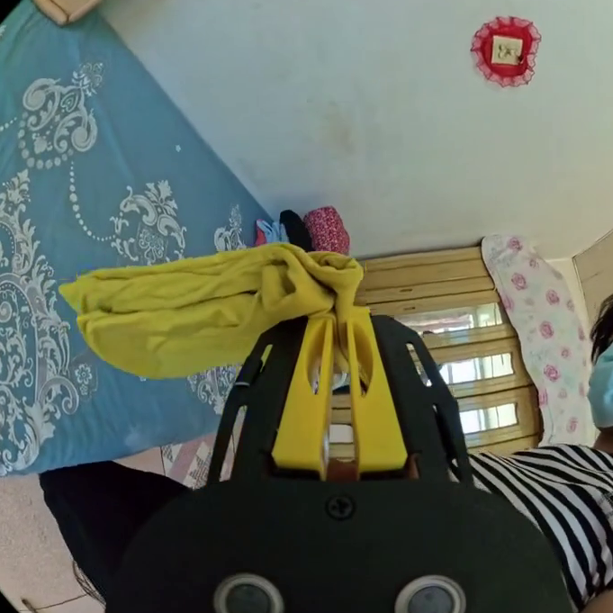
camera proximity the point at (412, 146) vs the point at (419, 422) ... The point at (419, 422).
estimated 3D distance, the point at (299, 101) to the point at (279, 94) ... 8cm.
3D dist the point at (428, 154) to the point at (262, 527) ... 134cm.
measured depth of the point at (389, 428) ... 7cm.
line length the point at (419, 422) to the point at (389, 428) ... 1cm.
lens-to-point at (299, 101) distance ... 78cm.
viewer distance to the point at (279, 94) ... 75cm.
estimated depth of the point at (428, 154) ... 98cm.
